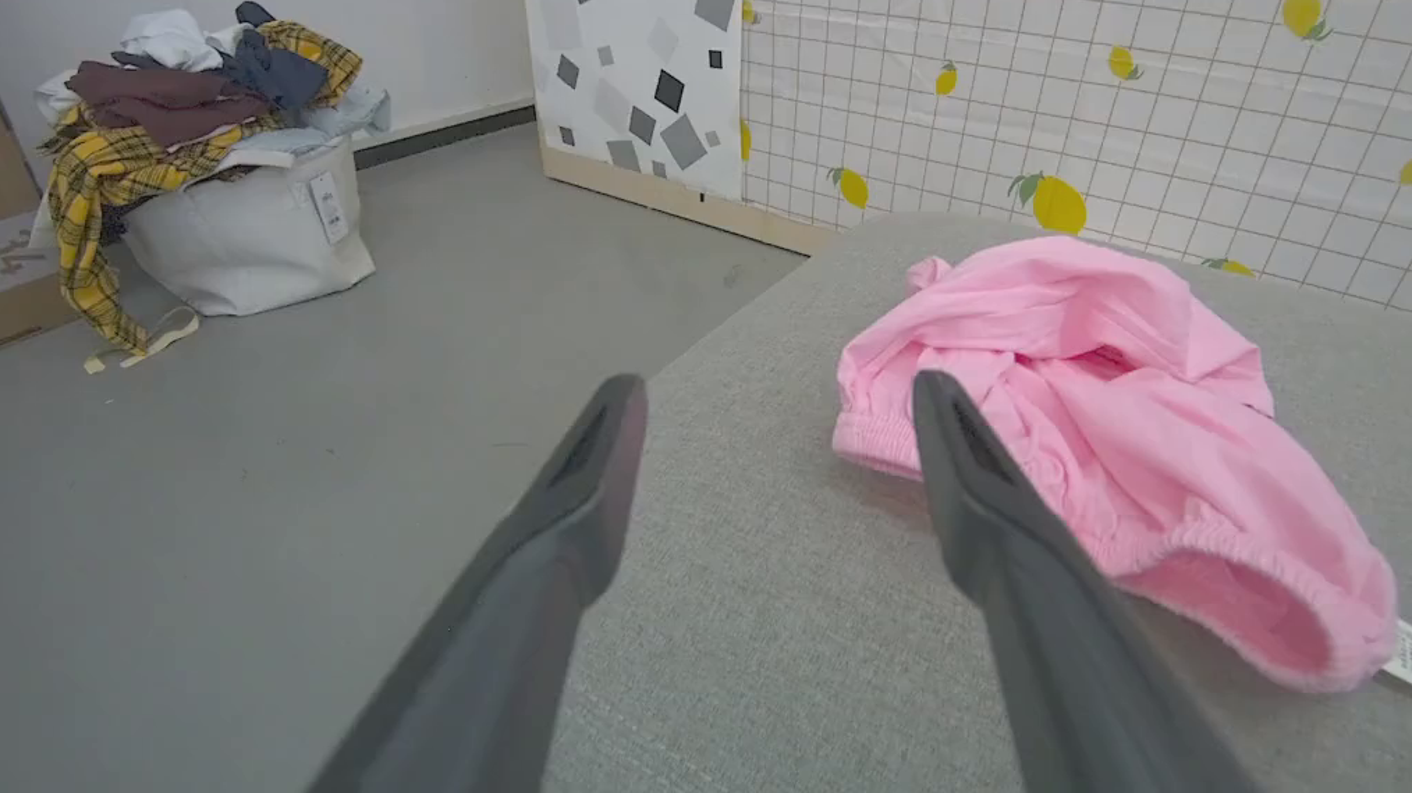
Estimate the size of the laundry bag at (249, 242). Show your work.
Real size ≈ 33.2 cm
Edges: (151, 273), (359, 208)
Size in the image = √((359 - 151)² + (273 - 208)²) = 218 px
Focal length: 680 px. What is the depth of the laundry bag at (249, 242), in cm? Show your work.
Distance from the camera = focal length · real size / size in the image = 680 · 33.2 / 218 = 103.6 cm
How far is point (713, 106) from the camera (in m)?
1.230
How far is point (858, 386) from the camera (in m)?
0.294
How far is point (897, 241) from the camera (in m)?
0.539
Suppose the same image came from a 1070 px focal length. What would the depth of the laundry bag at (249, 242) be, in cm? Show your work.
Distance from the camera = focal length · real size / size in the image = 1070 · 33.2 / 218 = 163.0 cm
